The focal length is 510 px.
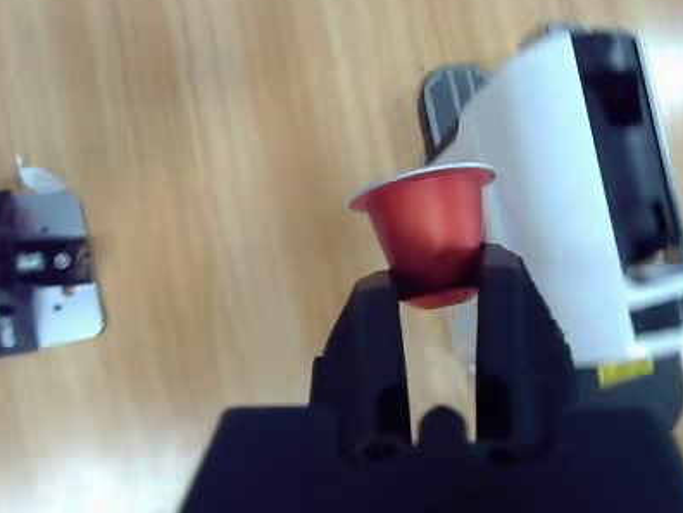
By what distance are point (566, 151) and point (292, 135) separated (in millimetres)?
255

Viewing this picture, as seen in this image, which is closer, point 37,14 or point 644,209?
point 644,209

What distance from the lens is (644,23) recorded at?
557mm

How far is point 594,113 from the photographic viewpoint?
28.1 centimetres

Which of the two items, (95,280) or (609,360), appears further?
(95,280)

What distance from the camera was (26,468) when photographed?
1.319 feet

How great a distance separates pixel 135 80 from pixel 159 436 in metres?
0.28

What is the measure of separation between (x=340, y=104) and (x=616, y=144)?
26.6cm

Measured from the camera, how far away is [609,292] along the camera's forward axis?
0.27 metres

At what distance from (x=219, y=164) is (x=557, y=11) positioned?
39.0cm

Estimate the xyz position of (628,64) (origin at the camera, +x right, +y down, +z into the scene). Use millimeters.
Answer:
(172, -117, 291)

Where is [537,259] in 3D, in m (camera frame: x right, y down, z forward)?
(0.123, 0.002, 0.309)

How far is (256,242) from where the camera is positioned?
451mm

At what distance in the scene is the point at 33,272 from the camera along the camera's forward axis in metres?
0.41

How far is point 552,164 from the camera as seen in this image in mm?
292

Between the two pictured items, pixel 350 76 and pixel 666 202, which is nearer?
pixel 666 202

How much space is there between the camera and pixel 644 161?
11.07 inches
